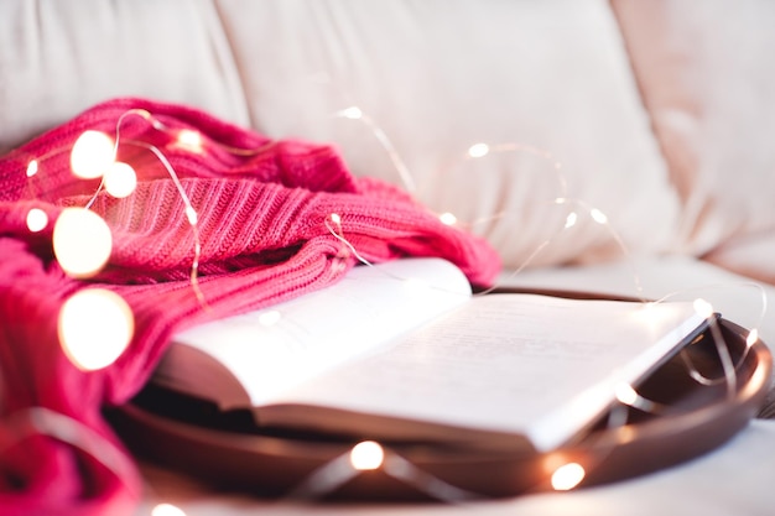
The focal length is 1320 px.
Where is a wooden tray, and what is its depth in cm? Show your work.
Location: (454, 467)
Opposite edges: (138, 452), (757, 407)
Span in pixels = √((757 - 138)² + (452 - 407)²) = 621 px
Physical span ≈ 30.0 cm
Distance from the camera = focal length × physical span / span in pixels = 1320 × 30.0 / 621 = 63.8 cm
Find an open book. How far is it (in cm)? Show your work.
Location: (427, 359)
Opposite edges: (160, 363), (702, 326)
Span in pixels = √((702 - 160)² + (363 - 326)²) = 543 px
Physical span ≈ 28.8 cm
Distance from the camera = focal length × physical span / span in pixels = 1320 × 28.8 / 543 = 70.0 cm
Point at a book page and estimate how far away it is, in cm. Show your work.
Location: (509, 365)
Opposite edges: (279, 402), (702, 321)
Span in pixels = √((702 - 279)² + (402 - 321)²) = 431 px
Physical span ≈ 22.8 cm
Distance from the camera = focal length × physical span / span in pixels = 1320 × 22.8 / 431 = 69.8 cm
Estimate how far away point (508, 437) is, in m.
0.619
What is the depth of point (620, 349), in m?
0.715
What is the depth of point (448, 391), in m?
0.660
